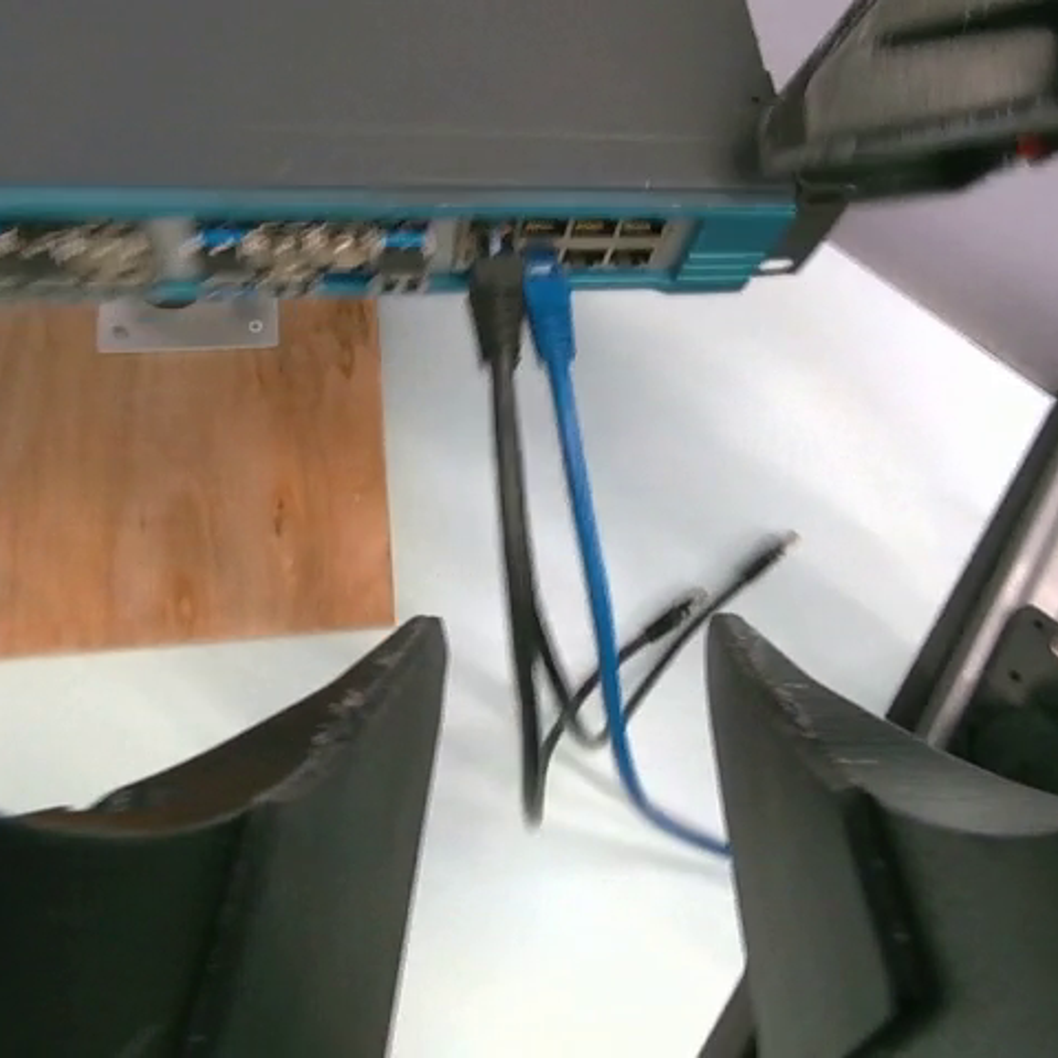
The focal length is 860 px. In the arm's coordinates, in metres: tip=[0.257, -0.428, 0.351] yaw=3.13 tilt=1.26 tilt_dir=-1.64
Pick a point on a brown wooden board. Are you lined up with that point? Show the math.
Brown wooden board: pixel (186, 497)
Where the gripper would land if it went straight down: (474, 796)
Offset right in the picture ≈ -0.166 m
Offset up in the picture ≈ 0.154 m
Picture right, in the arm's axes = (cos(yaw), sin(yaw)) = (cos(3.13), sin(3.13)) = (-1.000, 0.012)
Picture up, in the arm's axes = (-sin(yaw), cos(yaw)) = (-0.012, -1.000)
Move = offset right × picture right + offset up × picture up = -0.166 × (-1.000, 0.012) + 0.154 × (-0.012, -1.000) = (0.164, -0.156) m
New position = tip + move = (0.257, -0.428) + (0.164, -0.156) = (0.421, -0.584) m
Length of the move = √(0.164² + (-0.156)²) = 0.226 m
Lined up (within 0.02 m)? 0.226 ≥ 0.02, so no
